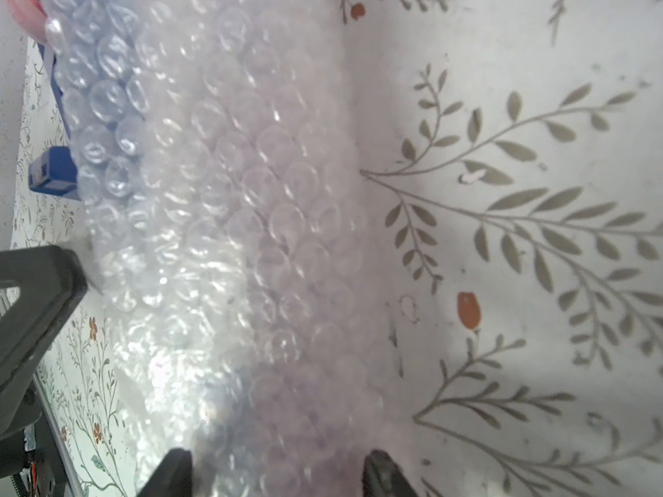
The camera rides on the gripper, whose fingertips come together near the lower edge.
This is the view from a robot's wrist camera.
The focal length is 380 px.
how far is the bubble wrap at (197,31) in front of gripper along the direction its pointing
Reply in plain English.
Around 4.8 centimetres forward.

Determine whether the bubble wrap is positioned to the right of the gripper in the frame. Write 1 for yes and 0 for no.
0

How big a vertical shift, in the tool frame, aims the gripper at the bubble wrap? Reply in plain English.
Looks like 9.3 centimetres up.

